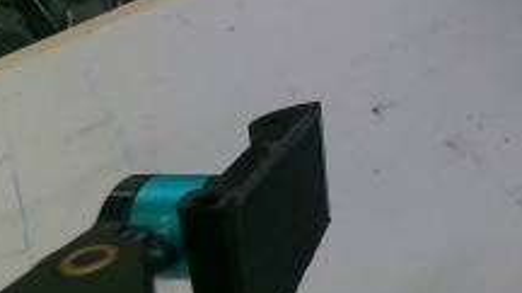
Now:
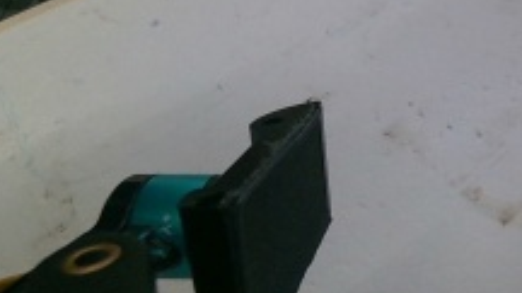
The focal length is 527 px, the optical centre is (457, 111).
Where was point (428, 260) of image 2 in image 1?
[488, 260]
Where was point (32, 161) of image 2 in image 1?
[128, 150]
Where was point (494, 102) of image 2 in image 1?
out of view
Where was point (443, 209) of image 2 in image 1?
[501, 215]
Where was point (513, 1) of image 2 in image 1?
out of view
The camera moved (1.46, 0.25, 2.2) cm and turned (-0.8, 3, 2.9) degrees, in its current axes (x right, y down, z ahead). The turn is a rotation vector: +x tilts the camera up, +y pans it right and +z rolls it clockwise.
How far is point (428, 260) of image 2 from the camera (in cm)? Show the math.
In image 1: (488, 260)
Lens distortion: small
With the camera's turn undone = (488, 260) rotated by (0.8, -3, -2.9) degrees = (468, 251)
Shift in x = 468 − 428 = 40 px
Pixels from centre = 468 − 457 = 11 px
Depth = (focal length × move right − pixels from centre × move ahead) / shift = (527 × 1.46 − 11 × 2.2) / 40 = (769.42 − 24.2) / 40 = 745.22 / 40 = 18.6 cm
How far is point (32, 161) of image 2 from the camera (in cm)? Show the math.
In image 1: (128, 150)
Lens distortion: small
With the camera's turn undone = (128, 150) rotated by (0.8, -3, -2.9) degrees = (91, 162)
Shift in x = 91 − 32 = 59 px
Pixels from centre = 91 − 457 = -366 px
Depth = (focal length × move right − pixels from centre × move ahead) / shift = (527 × 1.46 − (-366) × 2.2) / 59 = (769.42 − (-805.2)) / 59 = 1574.62 / 59 = 26.7 cm
